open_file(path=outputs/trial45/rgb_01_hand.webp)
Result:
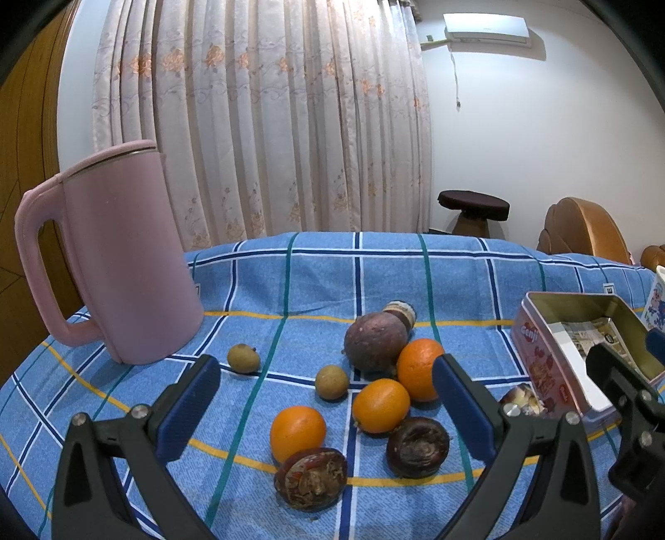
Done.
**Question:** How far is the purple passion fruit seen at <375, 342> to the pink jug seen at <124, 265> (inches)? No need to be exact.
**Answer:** approximately 9 in

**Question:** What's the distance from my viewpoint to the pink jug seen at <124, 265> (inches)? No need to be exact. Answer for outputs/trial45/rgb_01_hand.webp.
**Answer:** approximately 7 in

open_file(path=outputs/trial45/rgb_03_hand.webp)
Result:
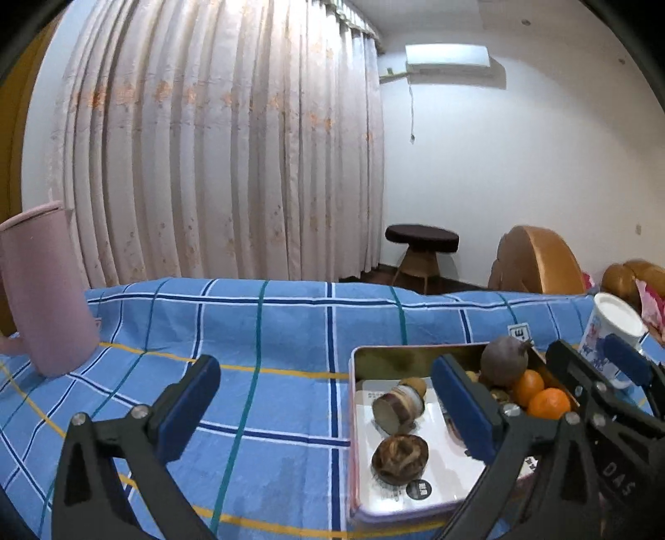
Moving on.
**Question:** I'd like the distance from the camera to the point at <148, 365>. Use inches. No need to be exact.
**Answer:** approximately 9 in

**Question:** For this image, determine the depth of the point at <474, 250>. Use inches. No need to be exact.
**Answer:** approximately 82 in

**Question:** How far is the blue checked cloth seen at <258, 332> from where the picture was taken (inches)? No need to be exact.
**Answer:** approximately 10 in

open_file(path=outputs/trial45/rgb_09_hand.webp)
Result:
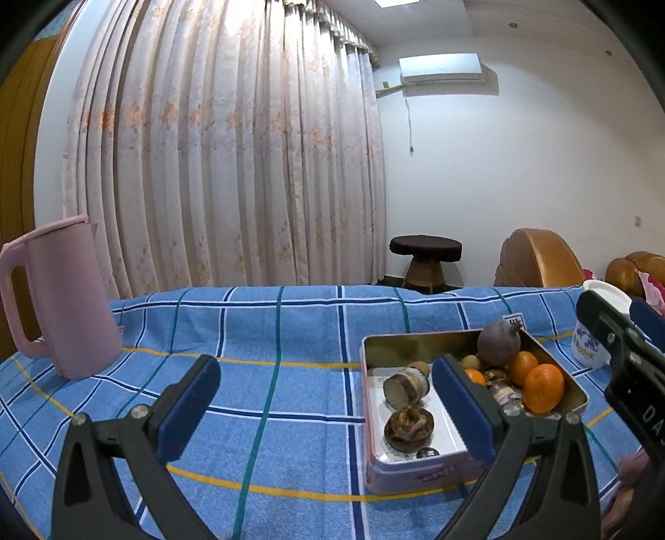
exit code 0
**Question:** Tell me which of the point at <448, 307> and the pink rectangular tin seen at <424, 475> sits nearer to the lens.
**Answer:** the pink rectangular tin seen at <424, 475>

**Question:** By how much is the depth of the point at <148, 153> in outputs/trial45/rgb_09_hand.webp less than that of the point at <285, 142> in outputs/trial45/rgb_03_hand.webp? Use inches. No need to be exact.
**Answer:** 19 in

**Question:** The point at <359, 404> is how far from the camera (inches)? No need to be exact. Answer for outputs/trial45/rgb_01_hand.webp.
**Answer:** approximately 6 in

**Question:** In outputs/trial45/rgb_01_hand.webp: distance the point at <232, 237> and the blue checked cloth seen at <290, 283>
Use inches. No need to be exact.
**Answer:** approximately 28 in

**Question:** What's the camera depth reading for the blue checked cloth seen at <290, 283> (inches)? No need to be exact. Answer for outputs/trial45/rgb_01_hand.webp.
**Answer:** approximately 11 in

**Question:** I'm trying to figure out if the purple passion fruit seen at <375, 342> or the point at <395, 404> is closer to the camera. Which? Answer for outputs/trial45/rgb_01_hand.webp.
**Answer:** the point at <395, 404>

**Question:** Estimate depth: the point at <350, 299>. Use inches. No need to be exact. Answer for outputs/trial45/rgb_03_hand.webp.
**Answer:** approximately 11 in

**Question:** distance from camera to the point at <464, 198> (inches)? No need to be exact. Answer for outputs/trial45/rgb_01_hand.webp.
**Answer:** approximately 65 in

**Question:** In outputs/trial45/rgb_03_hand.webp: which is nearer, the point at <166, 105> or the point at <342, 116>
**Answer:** the point at <166, 105>

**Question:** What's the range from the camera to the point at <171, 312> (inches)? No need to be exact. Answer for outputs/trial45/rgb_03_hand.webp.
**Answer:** approximately 11 in

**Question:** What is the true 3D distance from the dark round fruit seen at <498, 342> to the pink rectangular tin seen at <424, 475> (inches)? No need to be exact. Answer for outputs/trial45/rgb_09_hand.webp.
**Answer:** approximately 6 in

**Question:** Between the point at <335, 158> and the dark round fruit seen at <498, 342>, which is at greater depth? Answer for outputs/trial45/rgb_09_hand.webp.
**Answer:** the point at <335, 158>

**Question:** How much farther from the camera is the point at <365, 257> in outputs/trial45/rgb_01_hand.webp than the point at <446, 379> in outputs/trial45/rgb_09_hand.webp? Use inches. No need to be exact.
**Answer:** 7 in

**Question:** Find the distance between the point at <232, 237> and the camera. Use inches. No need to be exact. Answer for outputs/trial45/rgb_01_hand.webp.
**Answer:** approximately 36 in

